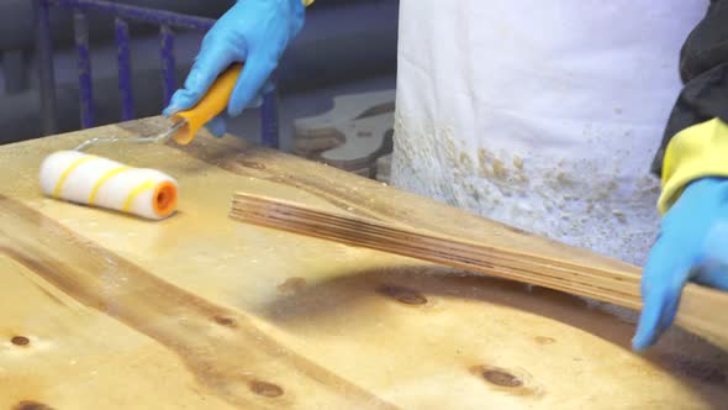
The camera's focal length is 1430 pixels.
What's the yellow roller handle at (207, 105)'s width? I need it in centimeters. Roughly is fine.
I'd estimate 3 cm.
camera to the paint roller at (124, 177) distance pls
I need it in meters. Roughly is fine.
Maybe 1.65 m.
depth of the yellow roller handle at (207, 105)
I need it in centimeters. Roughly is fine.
The depth is 176 cm.
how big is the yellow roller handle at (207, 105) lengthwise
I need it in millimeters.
I make the yellow roller handle at (207, 105) about 126 mm.
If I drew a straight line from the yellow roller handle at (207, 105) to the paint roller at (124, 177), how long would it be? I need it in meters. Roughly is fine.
roughly 0.16 m
